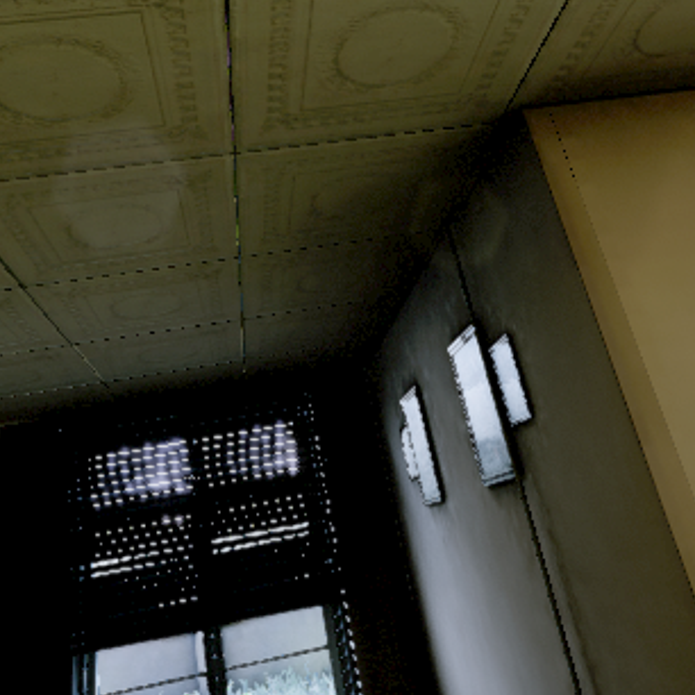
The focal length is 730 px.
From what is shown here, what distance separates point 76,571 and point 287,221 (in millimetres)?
3778

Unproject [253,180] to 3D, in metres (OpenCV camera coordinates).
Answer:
(-0.36, -0.65, 2.72)

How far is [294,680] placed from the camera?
37.2 ft

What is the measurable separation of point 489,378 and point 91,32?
7.32 feet

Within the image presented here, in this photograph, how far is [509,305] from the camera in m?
3.04

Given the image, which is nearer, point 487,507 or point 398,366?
point 487,507

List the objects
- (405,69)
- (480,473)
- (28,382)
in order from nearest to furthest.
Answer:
1. (405,69)
2. (480,473)
3. (28,382)

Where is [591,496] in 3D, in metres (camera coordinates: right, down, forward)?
(0.83, 0.48, 2.68)

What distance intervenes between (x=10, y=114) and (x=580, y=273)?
6.08 ft

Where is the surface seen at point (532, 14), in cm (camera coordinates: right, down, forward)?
(55, -99, 205)

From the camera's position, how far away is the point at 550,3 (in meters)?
2.01

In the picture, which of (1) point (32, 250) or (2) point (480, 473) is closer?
(1) point (32, 250)

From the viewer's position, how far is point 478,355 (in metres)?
3.49

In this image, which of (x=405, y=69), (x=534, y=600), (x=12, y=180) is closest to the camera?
(x=405, y=69)

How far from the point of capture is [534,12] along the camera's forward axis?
6.69 feet

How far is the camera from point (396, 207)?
3.24m

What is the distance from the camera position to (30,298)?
11.3ft

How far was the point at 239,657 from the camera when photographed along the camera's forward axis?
11.6 metres

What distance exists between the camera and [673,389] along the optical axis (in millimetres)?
2345

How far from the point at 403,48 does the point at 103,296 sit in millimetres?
2148

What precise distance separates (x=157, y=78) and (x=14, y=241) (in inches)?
47.1

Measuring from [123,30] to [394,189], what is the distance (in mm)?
1511

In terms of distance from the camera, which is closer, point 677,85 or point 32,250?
point 677,85
